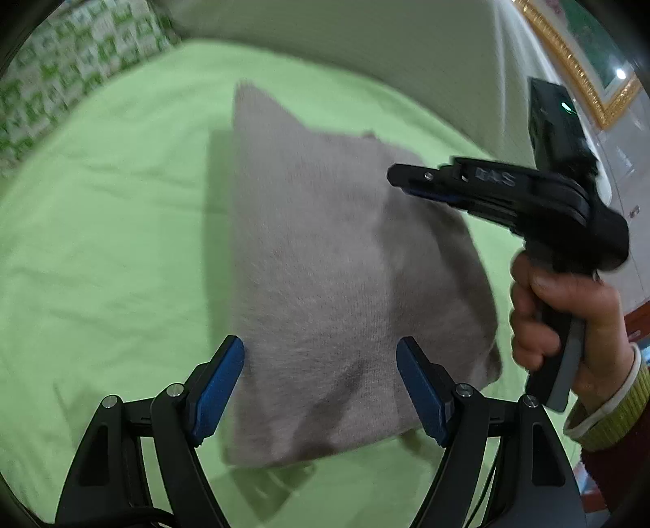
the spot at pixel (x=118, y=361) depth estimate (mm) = 125
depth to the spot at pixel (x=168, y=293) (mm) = 159
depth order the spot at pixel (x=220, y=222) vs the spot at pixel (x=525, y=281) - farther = spot at pixel (x=220, y=222)
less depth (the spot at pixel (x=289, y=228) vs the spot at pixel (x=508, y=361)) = spot at pixel (x=289, y=228)
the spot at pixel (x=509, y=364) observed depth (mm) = 232
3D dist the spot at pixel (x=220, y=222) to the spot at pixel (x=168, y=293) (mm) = 72
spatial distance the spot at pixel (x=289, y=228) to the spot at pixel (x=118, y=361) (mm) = 154
